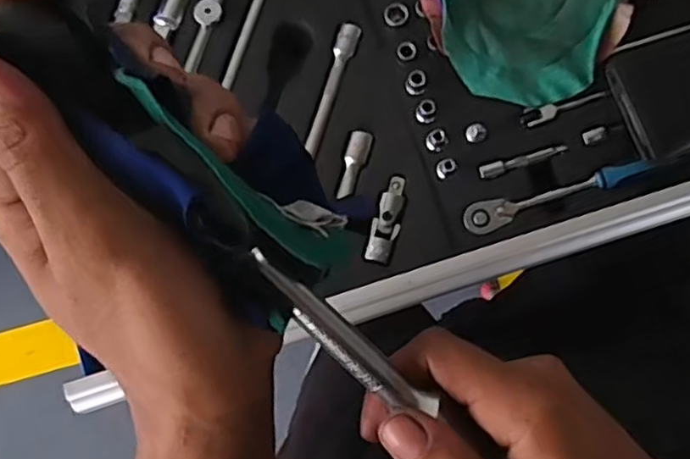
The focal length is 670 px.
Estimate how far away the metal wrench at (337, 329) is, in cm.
25.2
